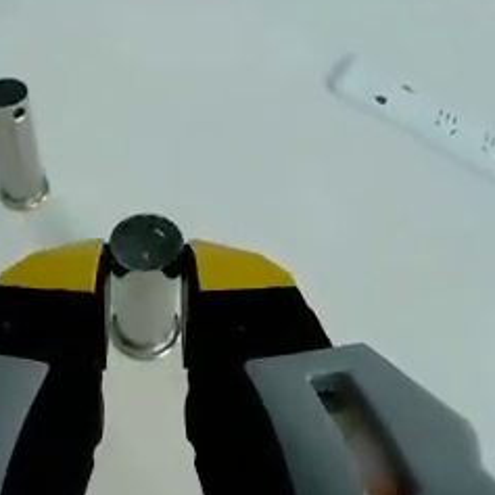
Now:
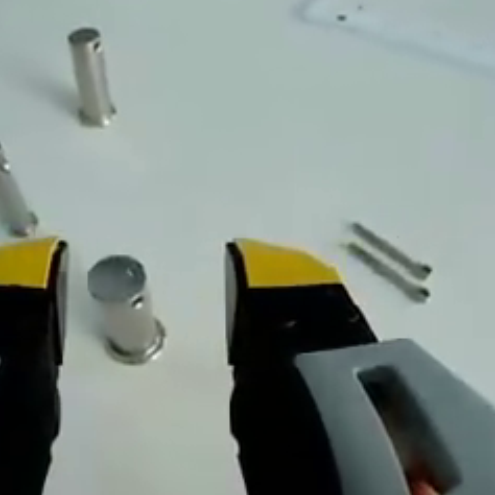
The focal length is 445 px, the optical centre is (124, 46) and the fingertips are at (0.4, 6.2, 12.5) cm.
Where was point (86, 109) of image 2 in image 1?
[9, 188]
